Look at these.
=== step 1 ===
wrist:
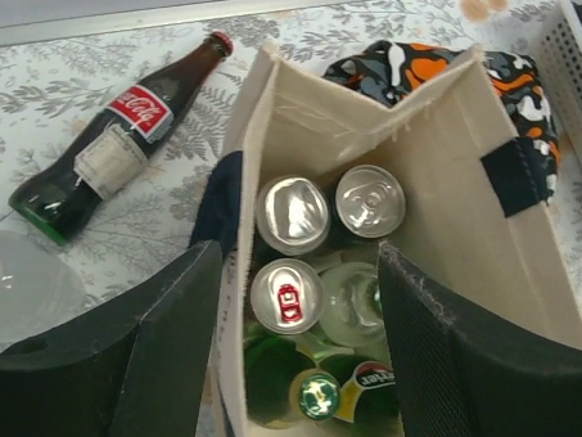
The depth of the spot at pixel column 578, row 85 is 54.6 centimetres.
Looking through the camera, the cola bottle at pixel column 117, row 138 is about 42.0 centimetres away.
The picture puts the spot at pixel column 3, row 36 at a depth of 48.1 centimetres.
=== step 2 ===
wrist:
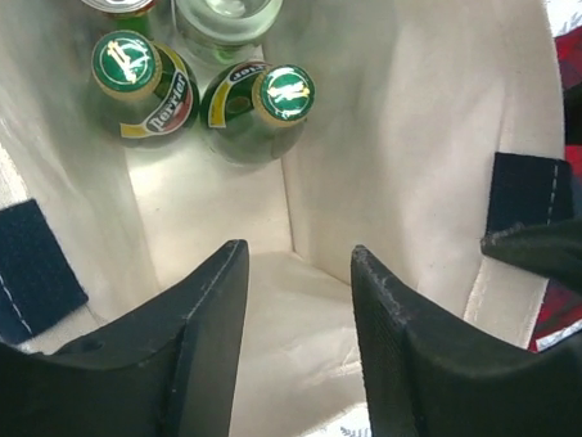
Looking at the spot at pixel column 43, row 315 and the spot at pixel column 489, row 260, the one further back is the spot at pixel column 489, row 260.
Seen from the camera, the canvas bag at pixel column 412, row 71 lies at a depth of 23.2 centimetres.
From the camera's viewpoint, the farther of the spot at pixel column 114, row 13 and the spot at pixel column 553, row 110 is the spot at pixel column 114, row 13.
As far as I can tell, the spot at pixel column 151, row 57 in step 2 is 20.8 centimetres from the camera.
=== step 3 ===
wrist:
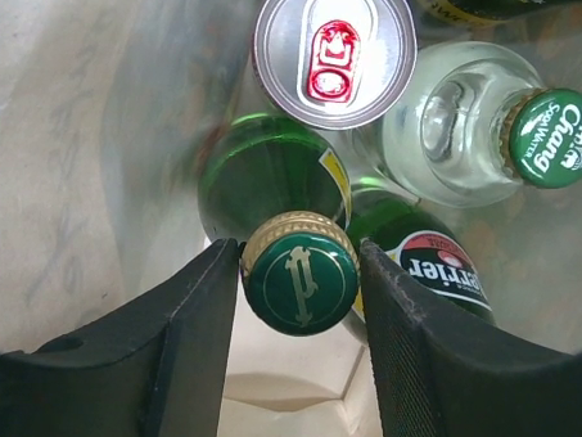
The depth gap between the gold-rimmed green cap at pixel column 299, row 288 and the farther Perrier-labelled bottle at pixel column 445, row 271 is 6.9 centimetres.
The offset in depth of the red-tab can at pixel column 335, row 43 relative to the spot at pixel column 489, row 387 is 10.3 centimetres.
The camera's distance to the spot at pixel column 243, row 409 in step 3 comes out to 29.1 centimetres.
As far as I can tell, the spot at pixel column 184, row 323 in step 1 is 11.0 centimetres from the camera.
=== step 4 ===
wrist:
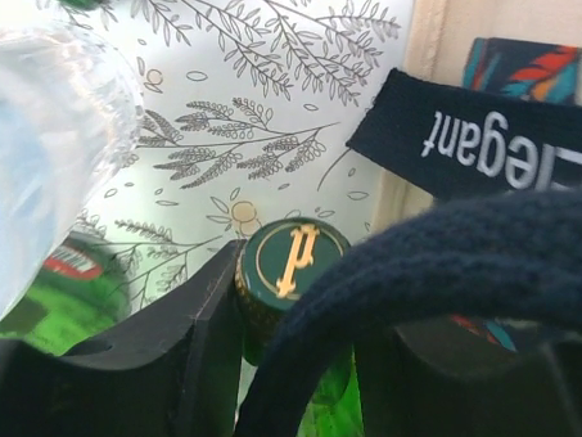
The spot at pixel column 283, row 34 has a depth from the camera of 19.3 centimetres.
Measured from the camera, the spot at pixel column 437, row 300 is 6.4 centimetres away.
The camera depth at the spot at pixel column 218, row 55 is 19.5 centimetres.
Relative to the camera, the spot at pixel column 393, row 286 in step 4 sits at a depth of 6.7 centimetres.
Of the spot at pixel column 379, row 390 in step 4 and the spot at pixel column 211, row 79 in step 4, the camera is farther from the spot at pixel column 211, row 79 in step 4.
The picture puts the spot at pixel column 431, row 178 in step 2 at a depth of 22.8 centimetres.
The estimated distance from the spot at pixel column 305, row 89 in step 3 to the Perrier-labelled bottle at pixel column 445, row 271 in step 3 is 8.4 centimetres.
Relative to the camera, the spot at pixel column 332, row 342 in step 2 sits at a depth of 21.4 centimetres.
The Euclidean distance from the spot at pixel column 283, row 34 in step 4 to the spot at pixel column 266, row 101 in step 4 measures 2.7 centimetres.
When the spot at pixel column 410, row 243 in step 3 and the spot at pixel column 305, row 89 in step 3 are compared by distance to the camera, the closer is the spot at pixel column 305, row 89 in step 3.
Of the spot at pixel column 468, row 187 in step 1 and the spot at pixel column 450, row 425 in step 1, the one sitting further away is the spot at pixel column 468, row 187 in step 1.
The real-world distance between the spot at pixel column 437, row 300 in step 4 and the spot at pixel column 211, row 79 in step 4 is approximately 15.8 centimetres.
